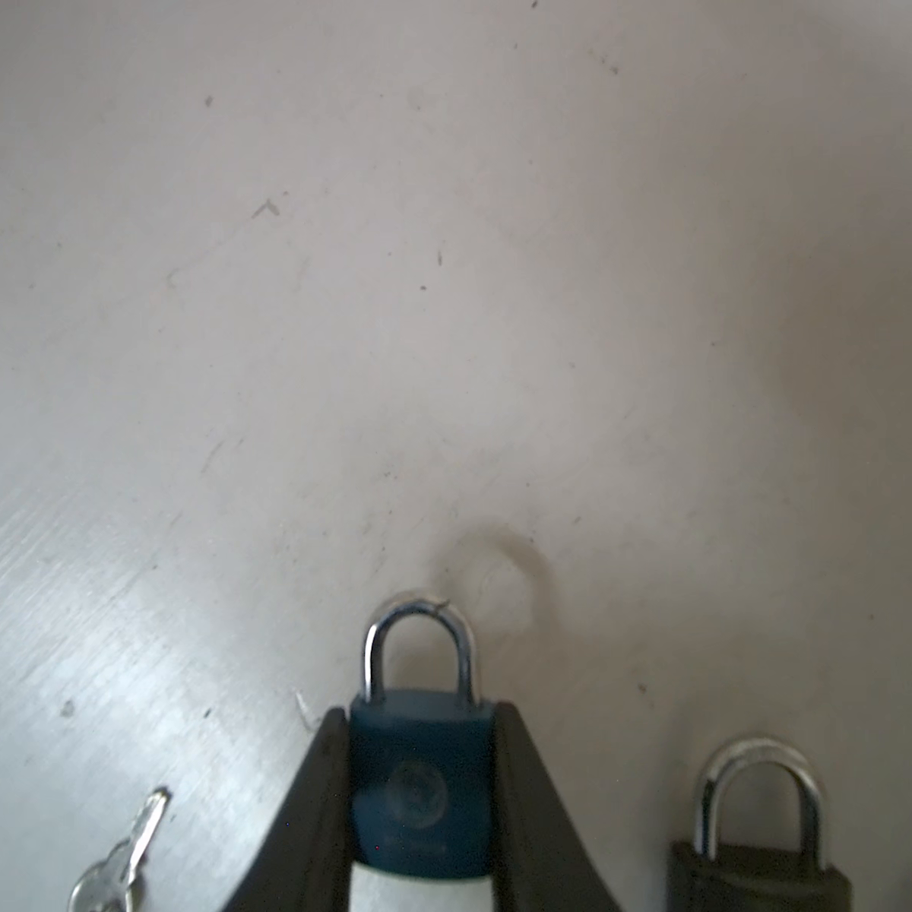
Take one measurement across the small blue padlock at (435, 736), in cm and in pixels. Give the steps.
Physical size ≈ 2.2 cm
Edges: (349, 735), (491, 737)
Size in the image = sqrt((491 - 349)^2 + (737 - 735)^2) = 142 px
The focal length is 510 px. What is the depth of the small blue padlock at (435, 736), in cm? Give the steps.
Distance from the camera = focal length * physical size / size in the image = 510 * 2.2 / 142 = 7.9 cm
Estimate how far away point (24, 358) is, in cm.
11.6
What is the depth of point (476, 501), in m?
0.114
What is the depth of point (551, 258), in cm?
11.8
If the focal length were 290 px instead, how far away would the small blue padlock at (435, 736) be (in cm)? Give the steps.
Distance from the camera = focal length * physical size / size in the image = 290 * 2.2 / 142 = 4.5 cm
